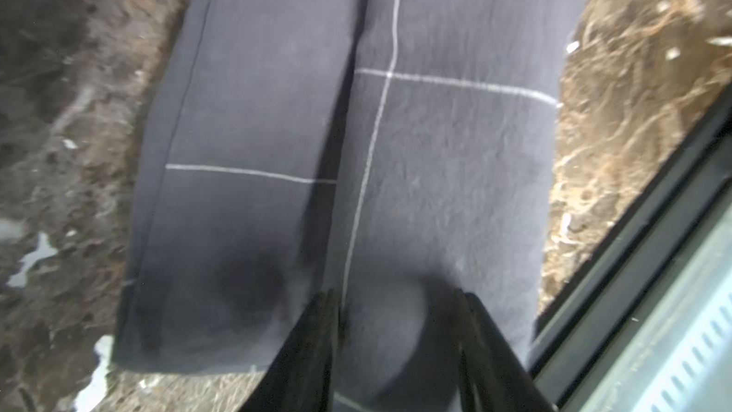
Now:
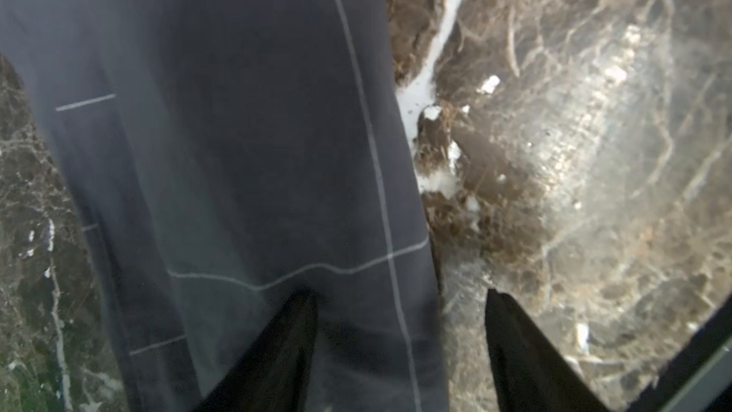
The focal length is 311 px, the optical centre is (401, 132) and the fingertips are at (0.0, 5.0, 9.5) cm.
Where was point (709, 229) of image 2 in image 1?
[629, 168]
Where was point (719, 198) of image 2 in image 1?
[635, 153]
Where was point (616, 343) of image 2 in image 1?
[578, 230]
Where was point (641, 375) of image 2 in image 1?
[582, 253]
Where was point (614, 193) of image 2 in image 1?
[602, 135]
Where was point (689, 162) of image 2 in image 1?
[630, 130]
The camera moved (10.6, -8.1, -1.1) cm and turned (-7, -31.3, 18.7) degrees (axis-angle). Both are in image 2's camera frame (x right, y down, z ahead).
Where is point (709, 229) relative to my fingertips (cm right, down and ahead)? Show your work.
Same point in image 1: (629, 168)
Lens distortion: small
Without the rotation = (629, 168) rotated by (7, 31.3, -18.7) degrees = (1149, -62)
Parallax in x = 1149 - 709 = 440 px
Pixels from centre = 1149 - 401 = 748 px
Depth = (focal length * move right - pixels from centre * move ahead) / parallax = (311 * 10.6 - 748 * (-1.1)) / 440 = (3296.6 - (-822.8)) / 440 = 4119.4 / 440 = 9.4 cm
Right of the camera ≈ 9.3 cm
Down from the camera ≈ 2.7 cm
From the fingertips = (right, down, depth) - fingertips = (9.3, 2.7, 9.4) - (0.0, 5.0, 9.5) = (9.3, -2.3, -0.1) cm
Would the fingertips close on that exact spot? no
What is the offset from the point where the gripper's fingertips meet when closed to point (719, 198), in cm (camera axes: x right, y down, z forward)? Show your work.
Same point in image 1: (635, 153)
Lens distortion: small
Without the rotation = (635, 153) rotated by (7, 31.3, -18.7) degrees = (1168, -102)
Parallax in x = 1168 - 719 = 449 px
Pixels from centre = 1168 - 401 = 767 px
Depth = (focal length * move right - pixels from centre * move ahead) / parallax = (311 * 10.6 - 767 * (-1.1)) / 449 = (3296.6 - (-843.7)) / 449 = 4140.3 / 449 = 9.2 cm
Right of the camera ≈ 9.5 cm
Down from the camera ≈ 1.8 cm
From the fingertips = (right, down, depth) - fingertips = (9.5, 1.8, 9.2) - (0.0, 5.0, 9.5) = (9.5, -3.2, -0.3) cm
Would the fingertips close on that exact spot? no
